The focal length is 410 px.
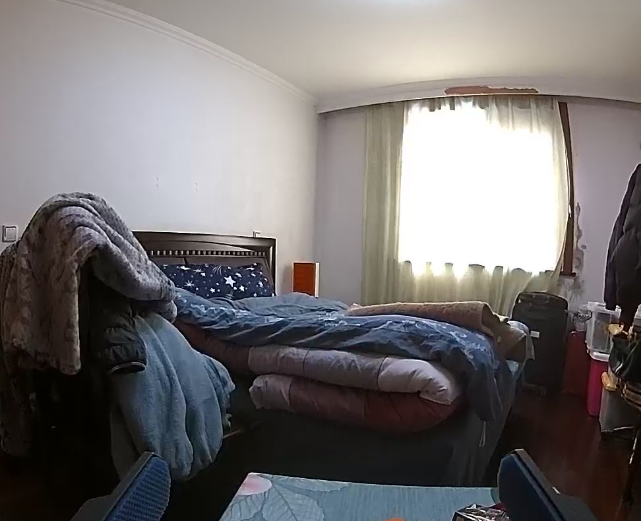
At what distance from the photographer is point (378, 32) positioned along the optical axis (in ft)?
8.816

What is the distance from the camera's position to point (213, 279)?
8.182 feet

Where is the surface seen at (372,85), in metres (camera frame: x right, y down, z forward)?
(0.493, -1.749, 3.706)

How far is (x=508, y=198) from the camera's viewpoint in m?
3.148

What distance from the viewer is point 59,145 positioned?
1.907 metres

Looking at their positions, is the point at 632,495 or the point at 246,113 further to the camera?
the point at 246,113

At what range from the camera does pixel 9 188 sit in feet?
5.441

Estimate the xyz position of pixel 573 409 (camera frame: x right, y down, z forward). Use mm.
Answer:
(1790, 969, 2288)

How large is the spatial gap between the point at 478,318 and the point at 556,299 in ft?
7.362

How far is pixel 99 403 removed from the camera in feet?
2.404

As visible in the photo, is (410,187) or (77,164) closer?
(77,164)

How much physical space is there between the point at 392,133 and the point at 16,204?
10.381ft

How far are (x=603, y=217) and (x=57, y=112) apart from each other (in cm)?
393.9

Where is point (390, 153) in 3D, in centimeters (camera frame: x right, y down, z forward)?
(65.2, -103.7, 372.4)

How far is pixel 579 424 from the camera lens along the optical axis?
2020mm

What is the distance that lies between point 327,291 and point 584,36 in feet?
10.618

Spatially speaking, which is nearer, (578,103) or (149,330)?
(149,330)

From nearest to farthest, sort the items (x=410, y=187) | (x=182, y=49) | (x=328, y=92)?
(x=182, y=49), (x=410, y=187), (x=328, y=92)

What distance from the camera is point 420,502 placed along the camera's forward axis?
560mm

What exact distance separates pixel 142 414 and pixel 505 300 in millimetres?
3077

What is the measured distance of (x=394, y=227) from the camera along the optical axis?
12.048ft

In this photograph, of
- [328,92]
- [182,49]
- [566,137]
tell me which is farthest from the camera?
[328,92]

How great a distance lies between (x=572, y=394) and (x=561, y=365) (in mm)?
262
